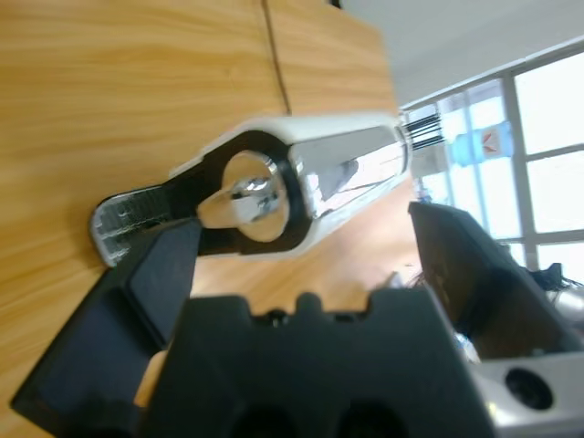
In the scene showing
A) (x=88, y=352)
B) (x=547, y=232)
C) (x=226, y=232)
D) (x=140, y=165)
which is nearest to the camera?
(x=88, y=352)

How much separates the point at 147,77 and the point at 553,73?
2.809 m

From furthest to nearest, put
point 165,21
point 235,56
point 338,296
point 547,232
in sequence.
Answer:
point 547,232
point 338,296
point 235,56
point 165,21

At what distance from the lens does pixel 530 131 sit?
211.7 centimetres

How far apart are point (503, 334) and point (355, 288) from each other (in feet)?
1.830

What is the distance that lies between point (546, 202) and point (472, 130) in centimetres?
84.2

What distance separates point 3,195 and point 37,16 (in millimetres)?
173

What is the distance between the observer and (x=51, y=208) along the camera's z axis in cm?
23.8

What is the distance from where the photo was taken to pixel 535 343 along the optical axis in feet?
0.202

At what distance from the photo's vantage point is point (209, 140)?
36.5 centimetres

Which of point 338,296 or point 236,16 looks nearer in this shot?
point 236,16

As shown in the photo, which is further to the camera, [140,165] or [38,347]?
[140,165]

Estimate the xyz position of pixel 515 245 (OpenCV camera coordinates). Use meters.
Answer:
(1.941, 0.083, 2.410)

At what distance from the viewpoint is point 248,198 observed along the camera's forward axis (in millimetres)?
177

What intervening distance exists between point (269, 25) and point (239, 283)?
448 mm

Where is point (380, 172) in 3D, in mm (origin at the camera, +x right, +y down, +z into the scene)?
(75, -59, 245)

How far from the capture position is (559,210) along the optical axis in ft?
7.062

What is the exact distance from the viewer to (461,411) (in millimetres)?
39

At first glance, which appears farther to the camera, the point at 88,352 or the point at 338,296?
the point at 338,296

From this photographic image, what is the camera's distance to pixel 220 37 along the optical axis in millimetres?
392

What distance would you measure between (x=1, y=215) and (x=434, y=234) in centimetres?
31.3

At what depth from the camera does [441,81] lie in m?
2.130

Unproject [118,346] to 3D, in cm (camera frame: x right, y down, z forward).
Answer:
(-4.9, 3.0, 7.3)
